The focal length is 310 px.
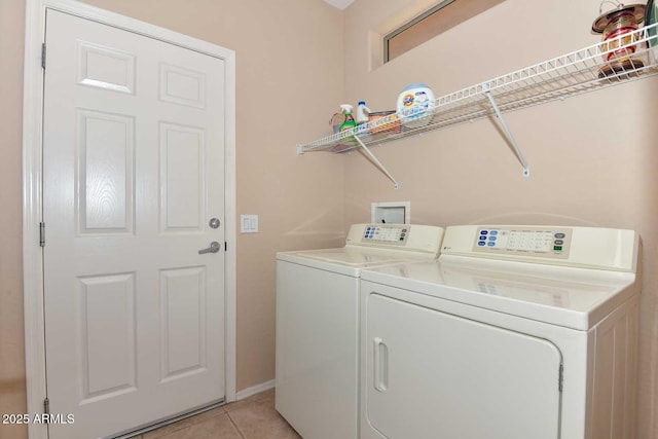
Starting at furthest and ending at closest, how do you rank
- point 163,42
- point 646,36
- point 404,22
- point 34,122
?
point 404,22, point 163,42, point 34,122, point 646,36

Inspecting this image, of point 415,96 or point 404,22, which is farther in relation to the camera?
point 404,22

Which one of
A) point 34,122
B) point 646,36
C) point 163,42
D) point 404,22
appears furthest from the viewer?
point 404,22

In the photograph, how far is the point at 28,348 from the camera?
1.41 m

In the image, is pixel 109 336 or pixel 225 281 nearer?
pixel 109 336

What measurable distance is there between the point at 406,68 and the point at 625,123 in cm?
118

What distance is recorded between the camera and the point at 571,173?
4.23ft

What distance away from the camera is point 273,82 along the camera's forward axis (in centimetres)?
216

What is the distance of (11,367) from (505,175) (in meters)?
2.43

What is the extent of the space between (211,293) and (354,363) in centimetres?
105

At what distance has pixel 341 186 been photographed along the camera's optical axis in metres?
2.49

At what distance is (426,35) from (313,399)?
2.19 meters

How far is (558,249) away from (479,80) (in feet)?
3.09

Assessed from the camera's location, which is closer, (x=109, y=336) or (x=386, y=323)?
(x=386, y=323)

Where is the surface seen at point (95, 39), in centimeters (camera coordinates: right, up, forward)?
(-117, 90, 157)

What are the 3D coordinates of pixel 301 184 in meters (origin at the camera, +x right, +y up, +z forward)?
(-0.20, 0.25, 2.28)

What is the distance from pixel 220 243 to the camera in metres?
1.93

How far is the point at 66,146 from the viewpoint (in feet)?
4.93

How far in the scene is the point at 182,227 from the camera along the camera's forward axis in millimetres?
1812

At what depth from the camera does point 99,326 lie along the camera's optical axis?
5.17 ft

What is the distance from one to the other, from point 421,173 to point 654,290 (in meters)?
1.11

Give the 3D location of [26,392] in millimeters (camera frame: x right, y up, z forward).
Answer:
(-1369, -781, 1415)

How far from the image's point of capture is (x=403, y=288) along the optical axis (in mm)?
1054
